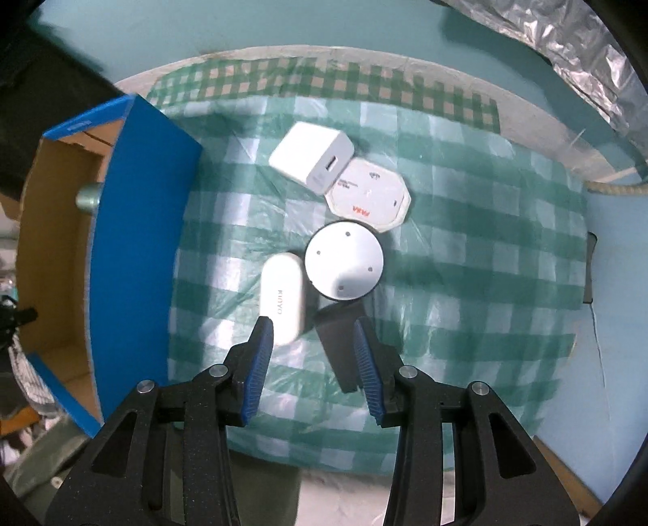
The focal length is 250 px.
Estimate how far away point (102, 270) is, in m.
0.129
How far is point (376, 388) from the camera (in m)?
0.072
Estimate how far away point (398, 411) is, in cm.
6.2
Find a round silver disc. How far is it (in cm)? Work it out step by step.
Location: (343, 260)
Opposite edges: (304, 260), (383, 260)
Apparent size = 383 − 304 = 79 px
Actual size ≈ 5.8 cm
Distance = focal length × actual size ÷ apparent size = 250 × 5.8 ÷ 79 = 18.4 cm
